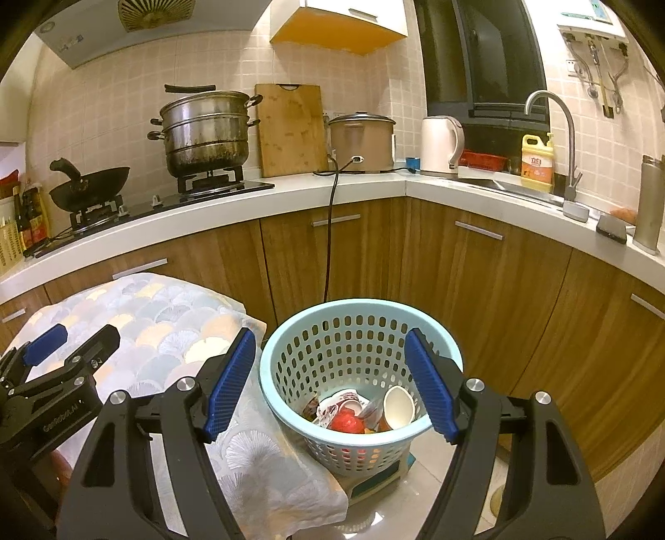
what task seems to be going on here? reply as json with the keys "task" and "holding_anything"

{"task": "probably putting something into or taking something out of the light blue basket", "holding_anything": false}

the cloth located at (158,324) or the yellow detergent bottle located at (537,162) nearer to camera

The cloth is closest.

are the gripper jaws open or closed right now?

open

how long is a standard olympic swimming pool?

an olympic swimming pool is 50 metres long.

What's the depth of the basket located at (315,327) in this frame?

Its depth is about 0.423 m.

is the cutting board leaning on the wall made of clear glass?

no, it looks wooden

